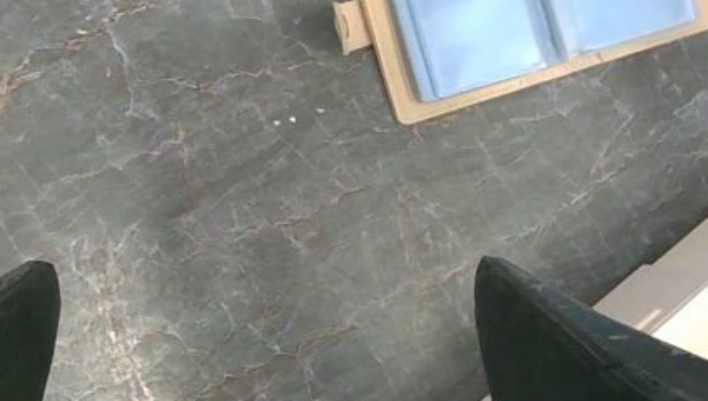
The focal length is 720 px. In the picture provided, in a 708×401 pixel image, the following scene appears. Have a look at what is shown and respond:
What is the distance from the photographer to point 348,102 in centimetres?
33.5

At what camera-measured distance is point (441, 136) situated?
34.3 cm

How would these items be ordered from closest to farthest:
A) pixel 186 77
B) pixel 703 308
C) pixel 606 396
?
pixel 606 396
pixel 703 308
pixel 186 77

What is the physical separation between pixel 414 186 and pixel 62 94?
166mm

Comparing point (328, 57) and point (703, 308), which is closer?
point (703, 308)

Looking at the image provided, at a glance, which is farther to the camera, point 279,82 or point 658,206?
point 658,206

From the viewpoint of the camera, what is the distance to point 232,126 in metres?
0.324

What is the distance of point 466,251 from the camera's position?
13.62 inches

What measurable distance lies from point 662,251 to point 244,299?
20.2 cm

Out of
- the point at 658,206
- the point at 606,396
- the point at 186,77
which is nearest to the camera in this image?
the point at 606,396

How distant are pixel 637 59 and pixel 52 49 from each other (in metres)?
0.275

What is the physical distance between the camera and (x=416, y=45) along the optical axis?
1.081ft

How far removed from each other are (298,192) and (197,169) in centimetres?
4.7

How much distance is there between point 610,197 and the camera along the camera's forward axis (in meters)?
0.360

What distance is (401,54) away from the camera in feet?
1.094

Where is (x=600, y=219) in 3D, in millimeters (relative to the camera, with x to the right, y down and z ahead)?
(116, 9, 359)

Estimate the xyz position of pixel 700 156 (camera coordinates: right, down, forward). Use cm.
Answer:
(16.6, -2.2, 36.8)

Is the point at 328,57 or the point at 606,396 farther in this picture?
the point at 328,57

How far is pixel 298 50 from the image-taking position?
33.0 cm

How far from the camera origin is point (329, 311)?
33.4cm

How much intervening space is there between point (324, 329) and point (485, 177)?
0.103m

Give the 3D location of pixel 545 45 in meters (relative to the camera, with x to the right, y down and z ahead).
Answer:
(0.086, -0.071, 0.342)
